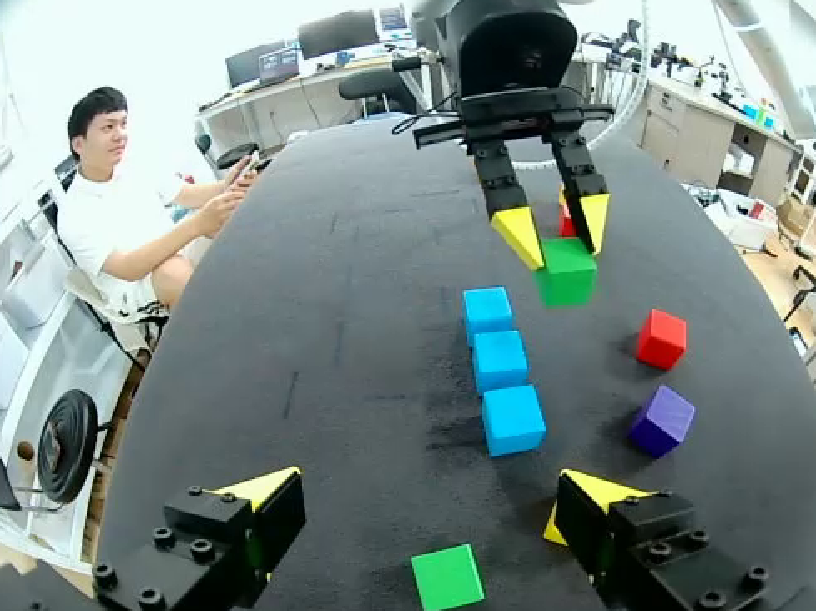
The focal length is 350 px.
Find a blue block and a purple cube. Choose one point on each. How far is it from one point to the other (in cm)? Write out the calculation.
Blue block: pixel (514, 423), depth ~ 18.7 cm
Purple cube: pixel (663, 423), depth ~ 17.3 cm
Gap in the image plane ~ 9.3 cm
Depth gap = 18.7 - 17.3 = 1.4 cm
Distance = sqrt(gap in the image plane**2 + depth gap**2) = sqrt(9.3**2 + 1.4**2) = 9.4 cm
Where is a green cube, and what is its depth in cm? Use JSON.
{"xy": [448, 573], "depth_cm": 14.3}
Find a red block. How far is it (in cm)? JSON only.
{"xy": [663, 339], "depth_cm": 20.9}
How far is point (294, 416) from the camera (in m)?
0.234
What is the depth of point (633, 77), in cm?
140.8
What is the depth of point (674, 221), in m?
0.342
